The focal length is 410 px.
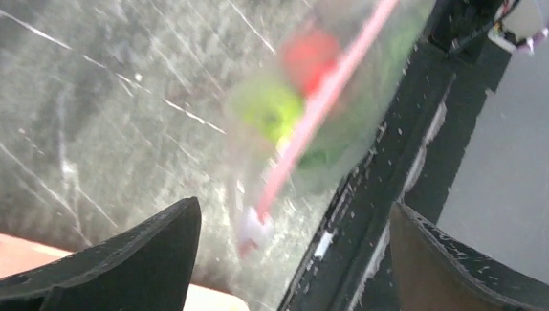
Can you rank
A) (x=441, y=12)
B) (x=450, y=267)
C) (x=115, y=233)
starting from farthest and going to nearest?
(x=441, y=12) → (x=115, y=233) → (x=450, y=267)

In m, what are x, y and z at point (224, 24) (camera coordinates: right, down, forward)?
(-0.058, -0.154, 0.495)

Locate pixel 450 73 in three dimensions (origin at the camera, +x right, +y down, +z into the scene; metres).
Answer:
(0.227, -0.106, 0.512)

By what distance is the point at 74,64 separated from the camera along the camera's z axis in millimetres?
468

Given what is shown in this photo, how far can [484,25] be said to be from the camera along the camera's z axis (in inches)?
20.29

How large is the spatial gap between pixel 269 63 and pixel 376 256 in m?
0.254

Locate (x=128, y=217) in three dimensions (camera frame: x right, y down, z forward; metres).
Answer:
(-0.150, 0.065, 0.443)

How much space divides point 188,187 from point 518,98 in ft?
1.420

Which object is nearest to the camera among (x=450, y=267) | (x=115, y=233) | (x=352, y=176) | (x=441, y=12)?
(x=450, y=267)

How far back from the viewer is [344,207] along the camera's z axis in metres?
0.466

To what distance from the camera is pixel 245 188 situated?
0.461 meters

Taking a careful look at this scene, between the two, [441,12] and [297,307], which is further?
[441,12]

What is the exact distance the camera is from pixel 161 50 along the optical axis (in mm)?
481

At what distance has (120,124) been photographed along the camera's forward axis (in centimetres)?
46.0

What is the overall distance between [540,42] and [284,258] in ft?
1.493

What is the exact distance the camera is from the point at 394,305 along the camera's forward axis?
0.447m

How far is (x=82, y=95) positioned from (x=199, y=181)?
15.5 cm

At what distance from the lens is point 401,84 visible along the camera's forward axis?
0.504 m

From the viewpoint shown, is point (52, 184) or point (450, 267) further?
point (52, 184)

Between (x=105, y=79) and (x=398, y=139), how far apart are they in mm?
339

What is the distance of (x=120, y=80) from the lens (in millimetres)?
470

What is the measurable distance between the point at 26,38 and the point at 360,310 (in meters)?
0.466
